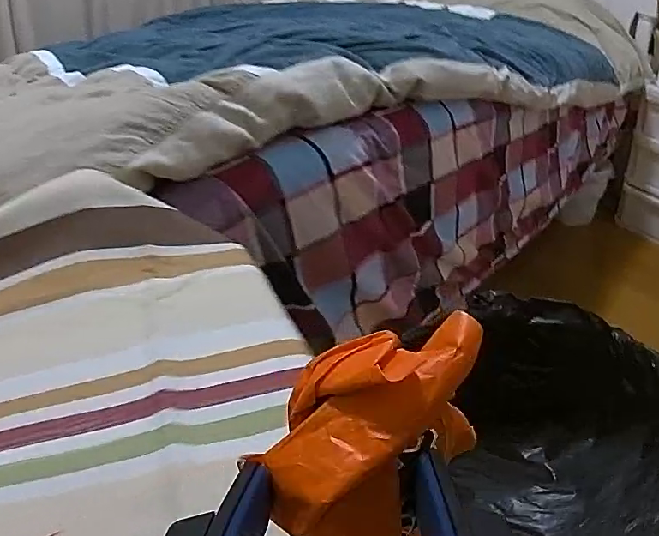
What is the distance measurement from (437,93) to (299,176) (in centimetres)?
26.1

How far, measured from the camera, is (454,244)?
0.818 metres

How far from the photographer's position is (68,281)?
0.284 metres

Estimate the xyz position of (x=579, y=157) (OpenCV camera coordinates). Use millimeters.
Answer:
(637, -302, 1229)

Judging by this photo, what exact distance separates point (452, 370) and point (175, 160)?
14.28 inches

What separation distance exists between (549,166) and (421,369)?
108.4cm

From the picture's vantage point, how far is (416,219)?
71.2cm

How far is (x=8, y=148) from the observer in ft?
1.450

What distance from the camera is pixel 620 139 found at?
157.1 centimetres

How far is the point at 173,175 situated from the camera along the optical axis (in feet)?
1.406

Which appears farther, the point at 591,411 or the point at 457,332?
the point at 591,411

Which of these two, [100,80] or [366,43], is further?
[366,43]

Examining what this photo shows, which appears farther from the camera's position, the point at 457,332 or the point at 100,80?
the point at 100,80

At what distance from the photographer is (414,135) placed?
2.167 ft

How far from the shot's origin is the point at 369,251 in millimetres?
640

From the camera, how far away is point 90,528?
0.518 ft

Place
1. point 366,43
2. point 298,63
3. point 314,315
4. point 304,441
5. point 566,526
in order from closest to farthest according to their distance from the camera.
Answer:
point 304,441 < point 566,526 < point 298,63 < point 314,315 < point 366,43

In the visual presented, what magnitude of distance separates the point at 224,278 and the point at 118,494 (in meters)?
0.144

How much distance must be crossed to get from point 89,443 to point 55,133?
1.126ft

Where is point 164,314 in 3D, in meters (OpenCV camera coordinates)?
(-0.085, 0.023, 0.263)

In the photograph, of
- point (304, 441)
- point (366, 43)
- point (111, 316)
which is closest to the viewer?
point (304, 441)

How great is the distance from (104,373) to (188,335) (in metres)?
0.045

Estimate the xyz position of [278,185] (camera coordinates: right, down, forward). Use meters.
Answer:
(-0.050, -0.080, 0.506)
